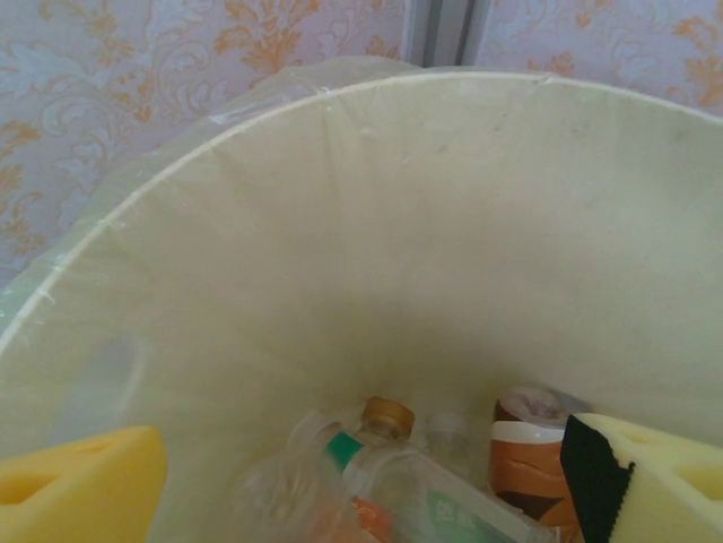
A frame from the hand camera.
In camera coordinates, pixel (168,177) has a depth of 5.0 in.
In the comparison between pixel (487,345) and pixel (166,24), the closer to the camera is pixel (166,24).
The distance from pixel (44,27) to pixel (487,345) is 9.6 in.
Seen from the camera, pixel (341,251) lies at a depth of 7.8 in.
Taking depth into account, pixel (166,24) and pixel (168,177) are 3.6 in apart.
